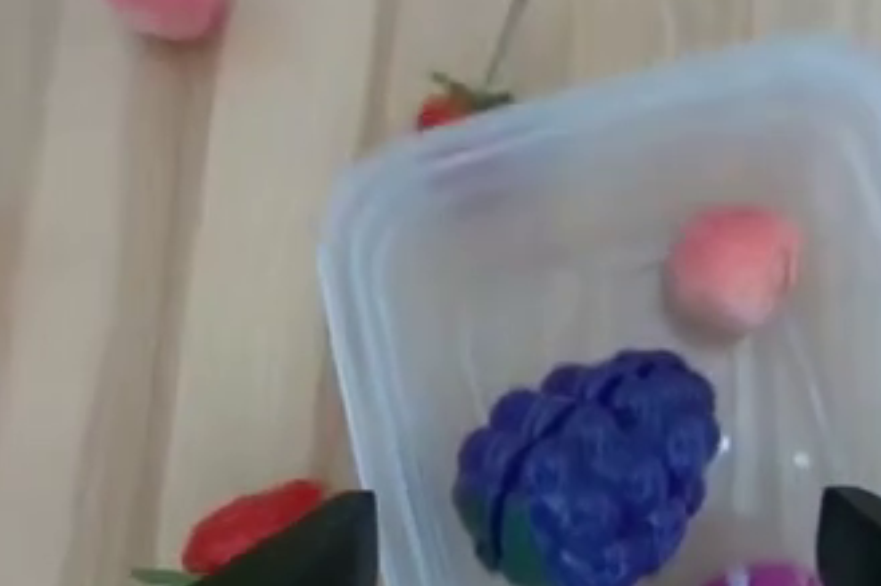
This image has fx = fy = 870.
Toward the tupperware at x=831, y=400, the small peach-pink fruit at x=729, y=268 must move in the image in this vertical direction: down.
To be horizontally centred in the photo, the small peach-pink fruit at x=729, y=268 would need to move left.
